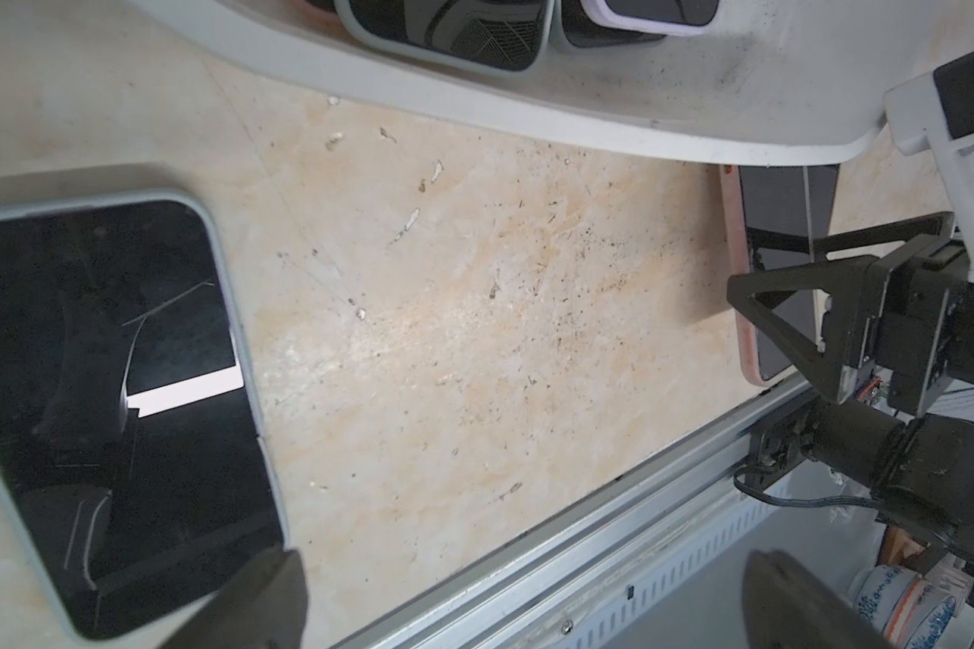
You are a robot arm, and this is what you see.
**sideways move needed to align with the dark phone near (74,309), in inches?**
Left by 5.1 in

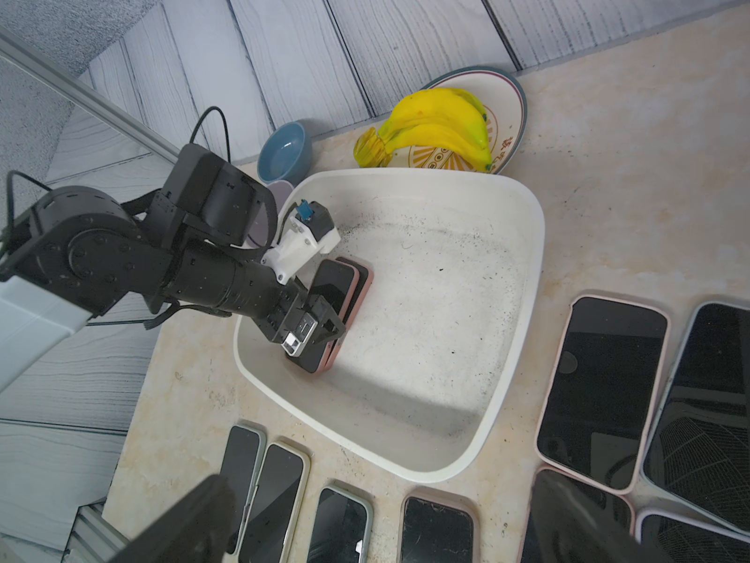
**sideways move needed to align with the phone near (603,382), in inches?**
Right by 7.5 in

